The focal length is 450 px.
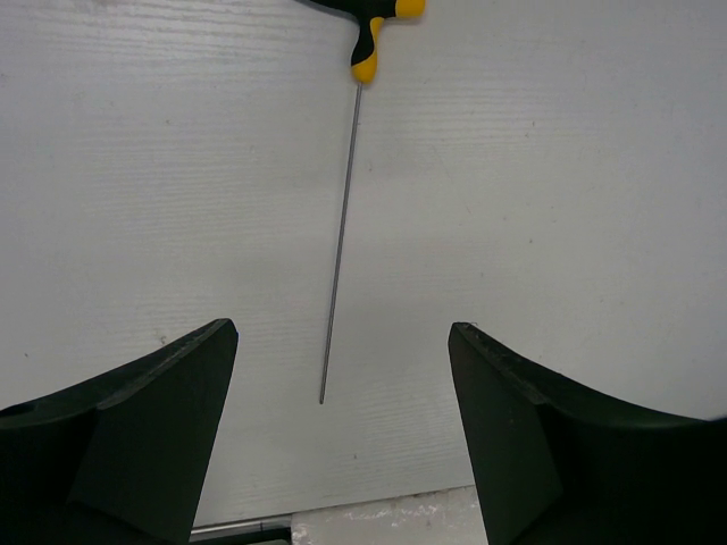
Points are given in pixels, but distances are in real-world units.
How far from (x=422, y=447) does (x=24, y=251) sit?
0.278 metres

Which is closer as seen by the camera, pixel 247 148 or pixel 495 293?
pixel 247 148

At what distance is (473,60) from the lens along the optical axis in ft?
0.827

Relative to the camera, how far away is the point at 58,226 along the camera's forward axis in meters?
0.234

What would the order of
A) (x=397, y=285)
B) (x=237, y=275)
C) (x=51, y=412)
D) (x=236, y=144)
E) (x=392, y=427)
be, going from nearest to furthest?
1. (x=51, y=412)
2. (x=236, y=144)
3. (x=237, y=275)
4. (x=397, y=285)
5. (x=392, y=427)

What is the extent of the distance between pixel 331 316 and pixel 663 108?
0.253 m

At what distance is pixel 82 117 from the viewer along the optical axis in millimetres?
223

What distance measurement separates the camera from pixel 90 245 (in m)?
0.240

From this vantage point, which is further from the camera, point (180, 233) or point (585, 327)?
point (585, 327)

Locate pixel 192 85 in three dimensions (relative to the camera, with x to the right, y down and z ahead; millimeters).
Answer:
(-86, -101, 228)

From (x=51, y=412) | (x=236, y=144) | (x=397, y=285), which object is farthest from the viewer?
(x=397, y=285)

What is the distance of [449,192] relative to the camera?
0.892 ft

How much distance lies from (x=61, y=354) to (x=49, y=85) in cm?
14.5

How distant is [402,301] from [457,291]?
0.037m

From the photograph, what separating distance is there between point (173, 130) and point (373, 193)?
0.114m

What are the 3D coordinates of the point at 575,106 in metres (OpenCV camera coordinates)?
(0.134, -0.107, 0.272)

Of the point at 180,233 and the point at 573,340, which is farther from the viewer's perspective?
the point at 573,340

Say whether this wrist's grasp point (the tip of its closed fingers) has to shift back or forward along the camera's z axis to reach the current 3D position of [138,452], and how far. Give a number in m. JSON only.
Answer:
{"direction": "back", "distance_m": 0.064}

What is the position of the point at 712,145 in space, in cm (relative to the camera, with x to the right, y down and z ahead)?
(24.1, -9.1, 29.9)

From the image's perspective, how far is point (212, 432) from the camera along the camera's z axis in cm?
12.7

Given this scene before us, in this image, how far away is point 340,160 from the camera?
0.254 metres

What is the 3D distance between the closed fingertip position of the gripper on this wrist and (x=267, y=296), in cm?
12.9

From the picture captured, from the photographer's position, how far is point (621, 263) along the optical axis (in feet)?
1.020

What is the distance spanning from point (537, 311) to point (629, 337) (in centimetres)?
8.5

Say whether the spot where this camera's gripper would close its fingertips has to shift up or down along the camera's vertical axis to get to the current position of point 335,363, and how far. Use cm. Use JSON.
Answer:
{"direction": "down", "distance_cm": 3.8}

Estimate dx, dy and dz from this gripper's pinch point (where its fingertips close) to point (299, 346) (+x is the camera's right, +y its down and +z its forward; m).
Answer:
(-0.032, 0.026, 0.132)

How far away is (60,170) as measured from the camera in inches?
8.96
